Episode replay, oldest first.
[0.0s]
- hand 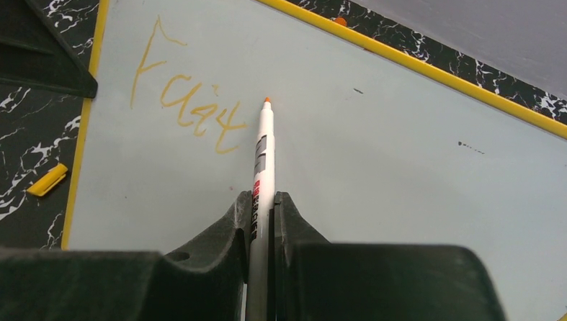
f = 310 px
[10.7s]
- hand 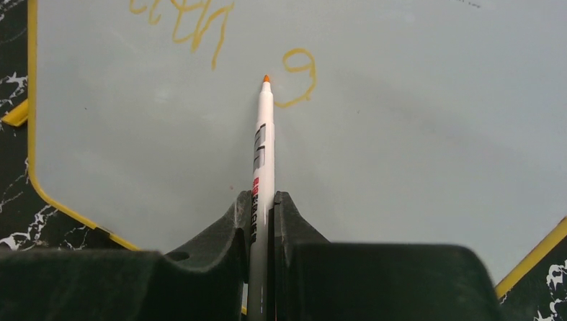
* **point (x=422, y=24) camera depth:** 5.8 inches
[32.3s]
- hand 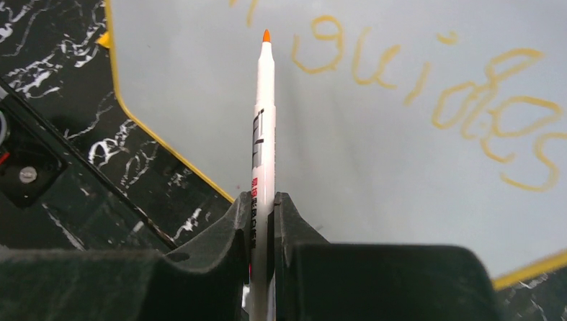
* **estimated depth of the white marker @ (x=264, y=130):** 5.2 inches
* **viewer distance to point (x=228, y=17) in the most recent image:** 7.6 inches
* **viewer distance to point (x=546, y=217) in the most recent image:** 6.1 inches
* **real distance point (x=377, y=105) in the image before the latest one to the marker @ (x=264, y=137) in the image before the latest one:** 2.5 inches
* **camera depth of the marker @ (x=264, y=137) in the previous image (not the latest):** 5.9 inches
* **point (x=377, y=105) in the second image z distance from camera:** 6.5 inches
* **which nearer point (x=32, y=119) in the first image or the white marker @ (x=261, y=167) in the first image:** the white marker @ (x=261, y=167) in the first image
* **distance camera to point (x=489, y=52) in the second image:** 5.7 inches
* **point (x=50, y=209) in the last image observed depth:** 13.6 inches
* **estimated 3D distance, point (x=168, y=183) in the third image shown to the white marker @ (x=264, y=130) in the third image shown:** 9.5 inches
